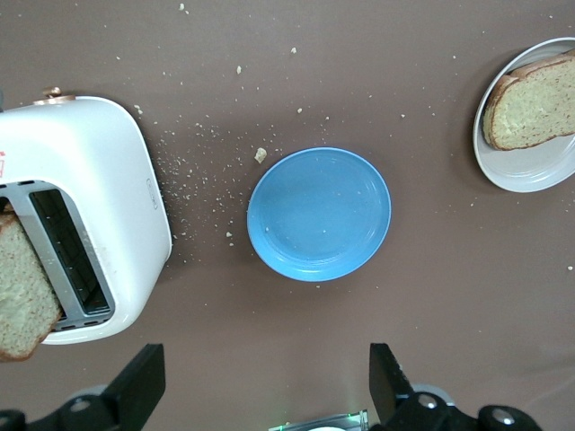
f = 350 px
Needed: the hand-frame displacement taking the fingertips to the toaster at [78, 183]. Use meters. Leave out the unit. Use signs: + is left and up and forward. (0.164, 0.081, 0.127)
to get to the blue plate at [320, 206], which way does the gripper go and how far on each axis
Use meters. Leave out the unit. Positive means left and up and forward. (-0.051, 0.051, 0.328)
